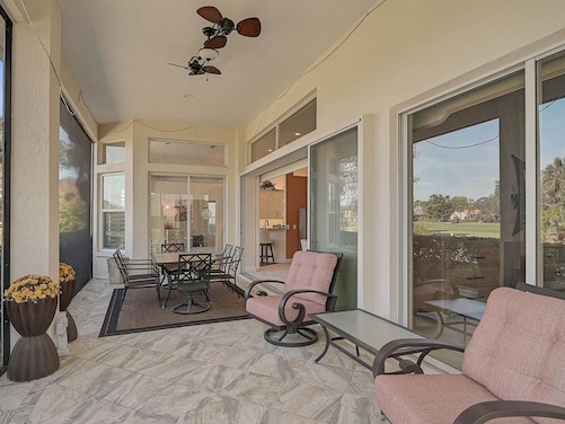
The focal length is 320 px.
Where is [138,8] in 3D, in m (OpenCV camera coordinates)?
(-1.43, -2.00, 3.15)

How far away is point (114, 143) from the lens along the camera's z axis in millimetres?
6920

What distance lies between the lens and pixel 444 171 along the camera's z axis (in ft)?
9.09

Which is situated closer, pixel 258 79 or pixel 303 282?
pixel 303 282

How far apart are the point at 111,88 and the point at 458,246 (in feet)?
17.2

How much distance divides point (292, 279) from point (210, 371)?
1.50 m

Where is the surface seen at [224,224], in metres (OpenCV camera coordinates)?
(-1.39, 0.31, 7.57)

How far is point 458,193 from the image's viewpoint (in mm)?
2645

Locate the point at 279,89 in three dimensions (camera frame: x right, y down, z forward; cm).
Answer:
(-8, -197, 529)

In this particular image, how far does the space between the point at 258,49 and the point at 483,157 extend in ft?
9.25

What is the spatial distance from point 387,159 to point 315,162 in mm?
1330

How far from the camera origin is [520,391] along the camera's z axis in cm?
147

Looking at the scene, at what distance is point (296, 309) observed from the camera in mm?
3130

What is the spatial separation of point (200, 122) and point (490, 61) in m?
5.78

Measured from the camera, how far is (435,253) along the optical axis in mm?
2850

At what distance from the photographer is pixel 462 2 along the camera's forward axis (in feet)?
8.10

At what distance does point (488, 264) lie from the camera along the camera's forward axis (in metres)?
2.42

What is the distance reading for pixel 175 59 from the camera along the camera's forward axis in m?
4.17

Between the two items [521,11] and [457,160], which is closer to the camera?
[521,11]

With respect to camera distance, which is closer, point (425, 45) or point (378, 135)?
point (425, 45)

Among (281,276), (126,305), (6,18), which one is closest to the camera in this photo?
(6,18)

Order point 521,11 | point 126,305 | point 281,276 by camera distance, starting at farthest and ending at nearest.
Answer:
point 281,276 → point 126,305 → point 521,11

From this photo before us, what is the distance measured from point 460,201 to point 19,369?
370 cm
